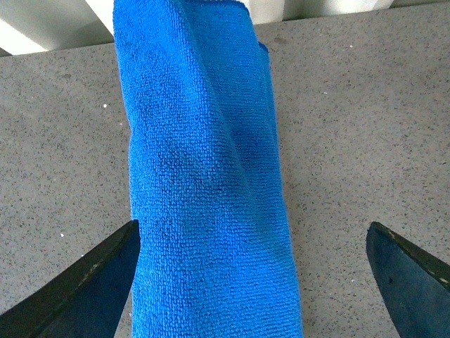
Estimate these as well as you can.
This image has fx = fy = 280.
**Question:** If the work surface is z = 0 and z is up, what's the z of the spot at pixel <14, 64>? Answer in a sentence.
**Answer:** The spot at pixel <14, 64> is 0.000 m above the work surface.

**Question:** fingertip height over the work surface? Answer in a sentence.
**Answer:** The fingertips are 0.212 m off the work surface.

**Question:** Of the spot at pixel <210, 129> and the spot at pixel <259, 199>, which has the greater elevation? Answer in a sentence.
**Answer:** Of the spot at pixel <210, 129> and the spot at pixel <259, 199>, the spot at pixel <210, 129> is higher.

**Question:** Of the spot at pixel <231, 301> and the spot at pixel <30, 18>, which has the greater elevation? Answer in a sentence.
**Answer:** The one that's higher is the spot at pixel <231, 301>.

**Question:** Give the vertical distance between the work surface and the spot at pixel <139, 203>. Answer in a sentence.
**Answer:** Relative to the work surface, the height of the spot at pixel <139, 203> is 0.158 m.

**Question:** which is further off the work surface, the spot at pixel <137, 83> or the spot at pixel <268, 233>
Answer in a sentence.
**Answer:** The one that's higher is the spot at pixel <137, 83>.

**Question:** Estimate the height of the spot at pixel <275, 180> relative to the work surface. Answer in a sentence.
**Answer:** Measured up from the work surface, the spot at pixel <275, 180> is at 0.131 m.

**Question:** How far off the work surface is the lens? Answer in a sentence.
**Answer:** The lens's height over the work surface is 0.316 m.

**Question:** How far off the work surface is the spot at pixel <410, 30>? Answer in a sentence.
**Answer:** Relative to the work surface, the height of the spot at pixel <410, 30> is 0.000 m.

